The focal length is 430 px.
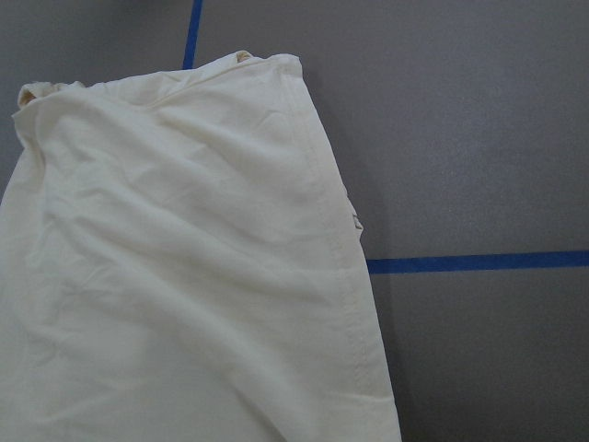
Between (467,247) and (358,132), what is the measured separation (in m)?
0.118

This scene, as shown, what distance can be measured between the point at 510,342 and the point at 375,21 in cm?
27.9

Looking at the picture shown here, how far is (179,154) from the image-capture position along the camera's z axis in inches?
13.62

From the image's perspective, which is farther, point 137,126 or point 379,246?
point 137,126

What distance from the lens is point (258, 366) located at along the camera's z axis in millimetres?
261

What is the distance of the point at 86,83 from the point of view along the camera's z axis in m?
0.409

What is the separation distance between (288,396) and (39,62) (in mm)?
415

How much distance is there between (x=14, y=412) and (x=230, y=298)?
0.153 metres

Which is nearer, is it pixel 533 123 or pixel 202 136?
pixel 533 123

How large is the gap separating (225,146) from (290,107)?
6.0cm

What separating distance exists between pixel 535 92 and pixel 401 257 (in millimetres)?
162

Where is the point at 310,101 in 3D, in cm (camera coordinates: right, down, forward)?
(1.2, -9.2, 33.2)

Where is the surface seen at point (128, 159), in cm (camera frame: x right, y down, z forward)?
(-13.4, -4.8, 34.1)

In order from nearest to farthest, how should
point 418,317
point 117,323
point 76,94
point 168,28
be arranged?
point 418,317, point 117,323, point 76,94, point 168,28

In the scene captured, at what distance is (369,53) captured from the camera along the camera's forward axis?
357mm

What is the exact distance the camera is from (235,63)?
0.362 meters

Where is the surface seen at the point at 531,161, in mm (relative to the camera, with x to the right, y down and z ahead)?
(161, -40, 290)

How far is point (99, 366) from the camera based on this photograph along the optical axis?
10.69 inches

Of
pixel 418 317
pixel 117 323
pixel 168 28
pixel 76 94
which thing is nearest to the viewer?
pixel 418 317

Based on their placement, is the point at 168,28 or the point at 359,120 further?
the point at 168,28

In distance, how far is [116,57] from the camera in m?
0.416

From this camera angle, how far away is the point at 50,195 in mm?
350

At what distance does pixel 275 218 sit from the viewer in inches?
11.84
